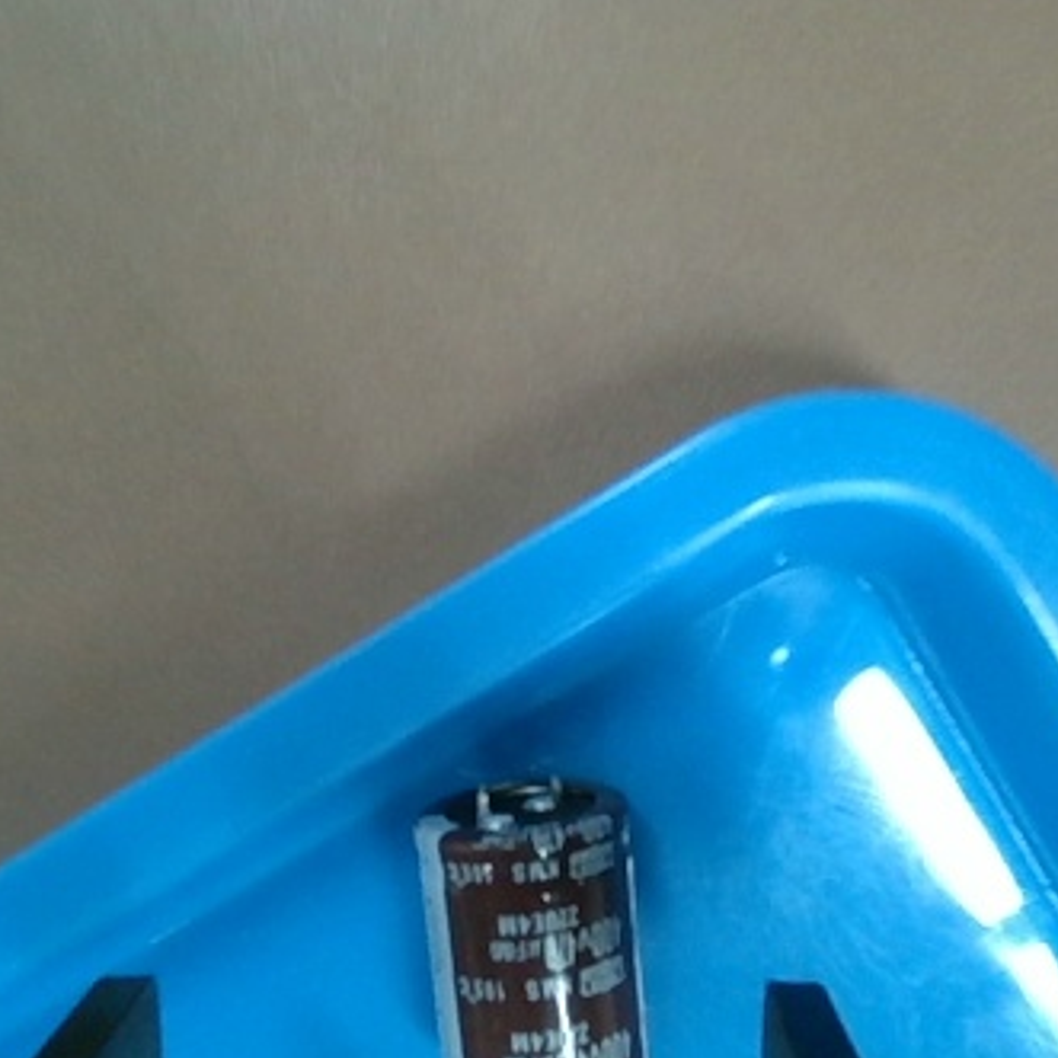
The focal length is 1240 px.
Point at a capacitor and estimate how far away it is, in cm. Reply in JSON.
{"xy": [535, 970], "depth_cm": 16.5}
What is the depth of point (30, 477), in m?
0.19
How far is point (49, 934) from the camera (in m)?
0.16
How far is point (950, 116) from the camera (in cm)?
17.8
